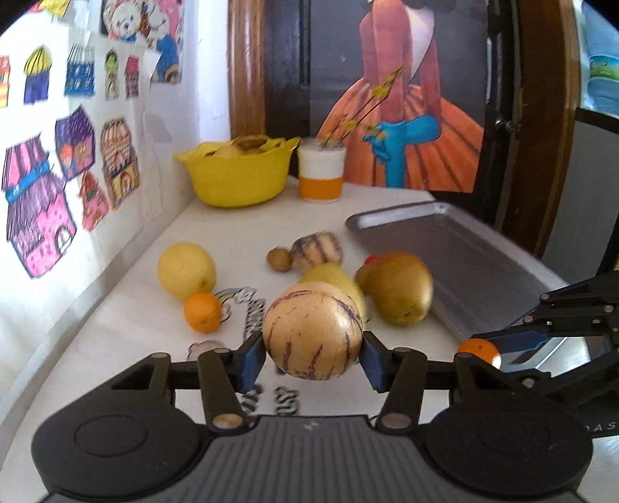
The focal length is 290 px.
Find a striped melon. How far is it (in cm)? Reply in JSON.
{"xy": [312, 331], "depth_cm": 12.2}
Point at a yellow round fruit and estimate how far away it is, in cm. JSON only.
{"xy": [186, 270], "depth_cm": 23.1}
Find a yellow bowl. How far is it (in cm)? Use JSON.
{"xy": [238, 176], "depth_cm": 40.1}
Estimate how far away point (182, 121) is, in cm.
43.2
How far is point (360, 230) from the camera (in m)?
0.38
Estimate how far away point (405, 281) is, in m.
0.21
